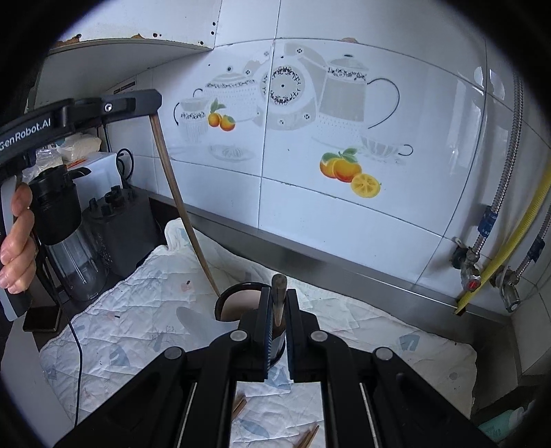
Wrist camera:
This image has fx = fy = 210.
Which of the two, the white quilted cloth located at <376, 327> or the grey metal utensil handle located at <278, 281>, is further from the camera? Farther: the white quilted cloth
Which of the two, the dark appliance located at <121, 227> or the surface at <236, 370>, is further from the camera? Farther: the dark appliance located at <121, 227>
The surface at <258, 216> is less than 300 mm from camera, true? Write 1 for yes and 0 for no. 0
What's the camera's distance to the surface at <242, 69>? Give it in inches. Approximately 10.7 in.
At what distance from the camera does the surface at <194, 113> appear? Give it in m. Its depth is about 0.352 m.
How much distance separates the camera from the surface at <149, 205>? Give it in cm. Roughly 44.4 cm.
